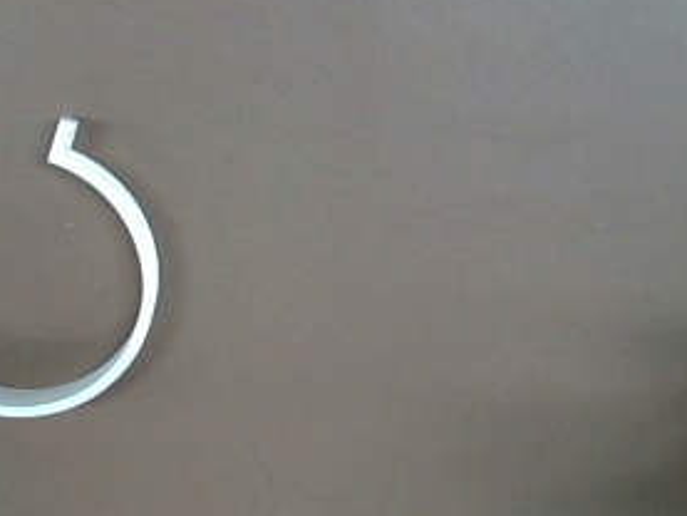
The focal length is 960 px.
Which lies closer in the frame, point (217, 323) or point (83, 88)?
point (83, 88)

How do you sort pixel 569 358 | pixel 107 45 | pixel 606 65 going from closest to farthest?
pixel 107 45
pixel 606 65
pixel 569 358

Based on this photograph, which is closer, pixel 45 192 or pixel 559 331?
pixel 45 192

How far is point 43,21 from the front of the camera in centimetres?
51.3

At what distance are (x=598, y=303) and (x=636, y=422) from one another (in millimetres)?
78

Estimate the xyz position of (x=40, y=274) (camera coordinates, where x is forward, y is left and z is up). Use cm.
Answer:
(54.5, 17.6, -1.0)

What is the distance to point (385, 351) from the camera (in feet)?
1.911

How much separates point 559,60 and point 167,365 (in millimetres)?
285

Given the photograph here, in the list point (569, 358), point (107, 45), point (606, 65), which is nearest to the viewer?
point (107, 45)

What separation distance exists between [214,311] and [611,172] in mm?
242

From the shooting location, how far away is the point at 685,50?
0.565 m

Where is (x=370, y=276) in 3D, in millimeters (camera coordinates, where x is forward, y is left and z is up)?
(571, -14, -10)

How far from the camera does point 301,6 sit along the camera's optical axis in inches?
20.88

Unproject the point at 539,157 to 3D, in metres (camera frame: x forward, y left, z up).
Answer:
(0.568, -0.110, 0.058)

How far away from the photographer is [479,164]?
564 millimetres

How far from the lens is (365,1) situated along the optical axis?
53.5cm

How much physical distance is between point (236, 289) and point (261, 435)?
9.2 centimetres

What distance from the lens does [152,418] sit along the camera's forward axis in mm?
573

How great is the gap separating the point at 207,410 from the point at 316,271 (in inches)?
4.19

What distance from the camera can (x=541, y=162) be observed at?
0.569m

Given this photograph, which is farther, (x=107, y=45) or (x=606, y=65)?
(x=606, y=65)

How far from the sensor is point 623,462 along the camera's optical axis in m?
0.617

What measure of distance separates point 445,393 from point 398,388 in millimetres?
28
